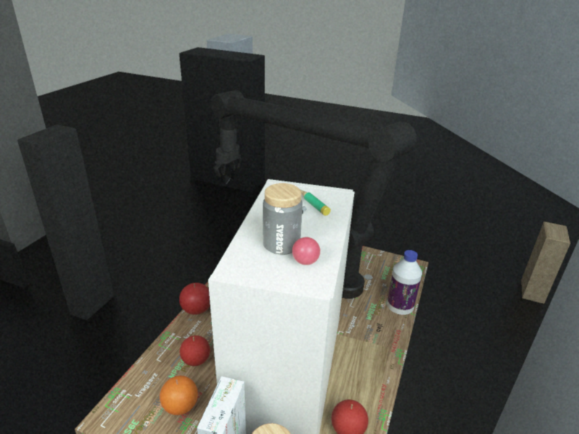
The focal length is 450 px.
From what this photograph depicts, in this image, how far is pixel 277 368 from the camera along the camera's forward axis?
0.708m

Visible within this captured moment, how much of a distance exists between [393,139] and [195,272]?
6.131 feet

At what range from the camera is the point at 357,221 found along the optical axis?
1031 millimetres

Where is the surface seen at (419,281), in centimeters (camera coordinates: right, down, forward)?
(30.9, 15.2, 106.0)

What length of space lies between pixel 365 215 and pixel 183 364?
514 millimetres

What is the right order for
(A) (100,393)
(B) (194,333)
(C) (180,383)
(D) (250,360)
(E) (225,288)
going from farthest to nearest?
(A) (100,393)
(B) (194,333)
(C) (180,383)
(D) (250,360)
(E) (225,288)

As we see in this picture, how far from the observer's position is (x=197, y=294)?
3.425 ft

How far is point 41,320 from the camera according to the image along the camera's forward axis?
2.164 metres

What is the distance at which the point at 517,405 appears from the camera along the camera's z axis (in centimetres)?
130.4

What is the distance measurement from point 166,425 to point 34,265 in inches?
82.29

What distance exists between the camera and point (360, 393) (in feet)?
2.960

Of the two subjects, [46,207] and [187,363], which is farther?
[46,207]

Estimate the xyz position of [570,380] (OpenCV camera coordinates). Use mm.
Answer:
(593, 344, 939)

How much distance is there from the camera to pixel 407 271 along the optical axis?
1.044 metres

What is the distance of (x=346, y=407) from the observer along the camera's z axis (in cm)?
80.3

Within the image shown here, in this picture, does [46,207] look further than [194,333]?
Yes

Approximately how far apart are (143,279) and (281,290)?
78.79 inches
